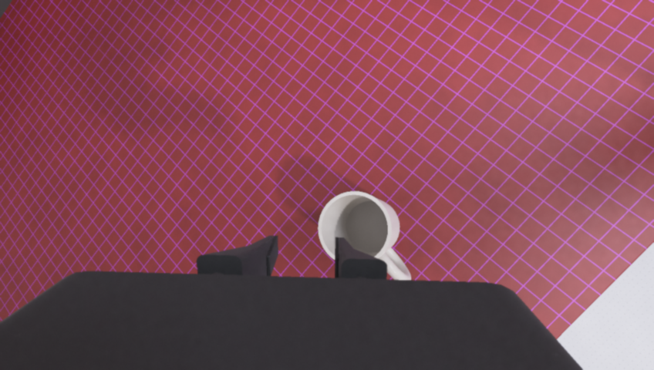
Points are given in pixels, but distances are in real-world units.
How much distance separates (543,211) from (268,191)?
32.2cm

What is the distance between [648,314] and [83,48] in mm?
1417

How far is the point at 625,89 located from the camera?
33.6 cm

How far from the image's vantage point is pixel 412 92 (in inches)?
15.65

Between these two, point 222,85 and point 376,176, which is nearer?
point 376,176

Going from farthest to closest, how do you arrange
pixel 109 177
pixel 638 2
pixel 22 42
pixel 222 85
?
1. pixel 22 42
2. pixel 109 177
3. pixel 222 85
4. pixel 638 2

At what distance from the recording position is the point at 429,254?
37.3cm

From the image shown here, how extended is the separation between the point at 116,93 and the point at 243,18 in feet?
0.811

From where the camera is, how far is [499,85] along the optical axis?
0.371 meters

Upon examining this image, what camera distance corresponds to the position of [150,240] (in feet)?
1.585

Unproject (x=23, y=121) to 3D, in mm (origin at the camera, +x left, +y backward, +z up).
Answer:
(546, -588, 115)

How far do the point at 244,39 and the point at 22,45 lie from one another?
1.552 ft

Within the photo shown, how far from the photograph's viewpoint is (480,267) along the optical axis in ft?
1.170

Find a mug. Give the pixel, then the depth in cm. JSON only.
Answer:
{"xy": [363, 229], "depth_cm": 39.3}

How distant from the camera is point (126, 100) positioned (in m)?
0.525

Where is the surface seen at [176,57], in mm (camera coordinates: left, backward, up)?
(233, -506, 197)

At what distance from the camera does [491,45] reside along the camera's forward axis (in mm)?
378

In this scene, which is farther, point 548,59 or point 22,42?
point 22,42
